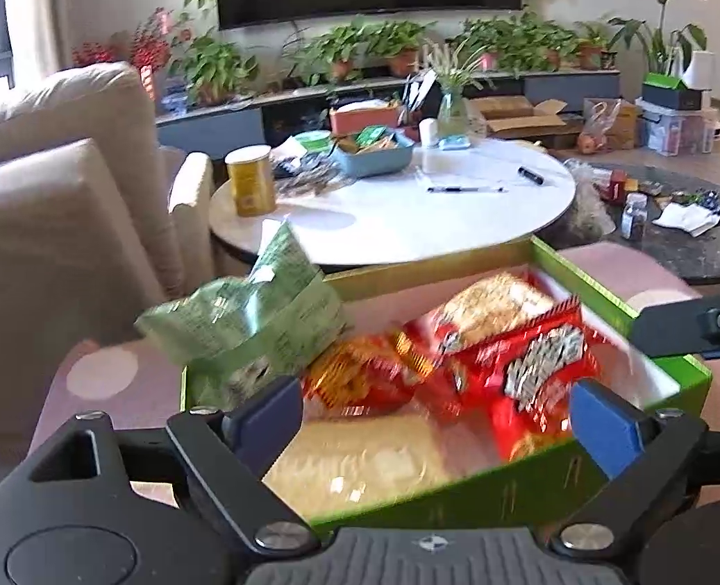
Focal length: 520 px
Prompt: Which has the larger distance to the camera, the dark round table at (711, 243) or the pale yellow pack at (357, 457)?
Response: I think the dark round table.

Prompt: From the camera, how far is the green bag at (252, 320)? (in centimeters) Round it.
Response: The green bag at (252, 320) sits about 30 cm away.

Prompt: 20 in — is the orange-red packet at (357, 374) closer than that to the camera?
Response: Yes

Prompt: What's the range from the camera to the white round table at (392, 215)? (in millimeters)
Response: Roughly 909 mm from the viewpoint.

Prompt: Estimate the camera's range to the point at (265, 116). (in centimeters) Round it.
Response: Around 229 cm.

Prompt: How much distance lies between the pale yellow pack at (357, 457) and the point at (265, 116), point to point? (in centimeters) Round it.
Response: roughly 226 cm

